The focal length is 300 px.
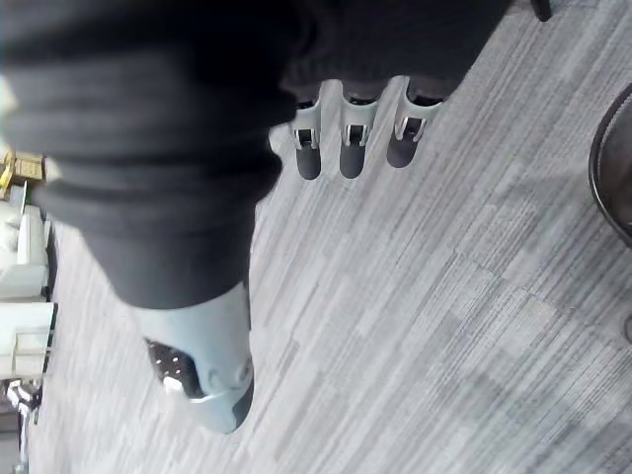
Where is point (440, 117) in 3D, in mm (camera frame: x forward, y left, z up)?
(672, -302, 295)

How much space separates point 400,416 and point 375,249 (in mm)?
382

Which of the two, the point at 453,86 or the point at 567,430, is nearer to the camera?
the point at 453,86

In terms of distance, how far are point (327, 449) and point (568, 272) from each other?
686 millimetres

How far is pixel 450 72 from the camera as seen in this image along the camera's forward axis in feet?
0.273

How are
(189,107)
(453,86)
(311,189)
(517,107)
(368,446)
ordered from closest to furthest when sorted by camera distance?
(189,107) < (453,86) < (517,107) < (368,446) < (311,189)

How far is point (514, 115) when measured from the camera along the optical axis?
569 millimetres

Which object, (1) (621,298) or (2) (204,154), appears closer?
(2) (204,154)

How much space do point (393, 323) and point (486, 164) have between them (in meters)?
0.390

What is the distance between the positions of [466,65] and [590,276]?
0.569 m

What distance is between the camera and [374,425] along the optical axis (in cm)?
69.8

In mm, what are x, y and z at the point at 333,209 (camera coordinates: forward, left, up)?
(866, -76, 111)

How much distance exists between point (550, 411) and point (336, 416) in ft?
1.540

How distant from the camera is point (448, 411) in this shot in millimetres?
592

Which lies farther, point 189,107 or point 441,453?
point 441,453

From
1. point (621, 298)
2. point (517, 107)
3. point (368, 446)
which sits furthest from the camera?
point (368, 446)

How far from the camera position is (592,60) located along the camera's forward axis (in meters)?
0.492

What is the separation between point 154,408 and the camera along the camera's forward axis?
154.9cm

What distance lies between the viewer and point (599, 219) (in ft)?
1.535

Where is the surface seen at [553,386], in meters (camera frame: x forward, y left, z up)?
(0.484, -0.406, -0.229)

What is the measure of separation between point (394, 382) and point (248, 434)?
2.019ft

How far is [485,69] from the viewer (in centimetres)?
61.6

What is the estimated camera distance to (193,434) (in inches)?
49.52
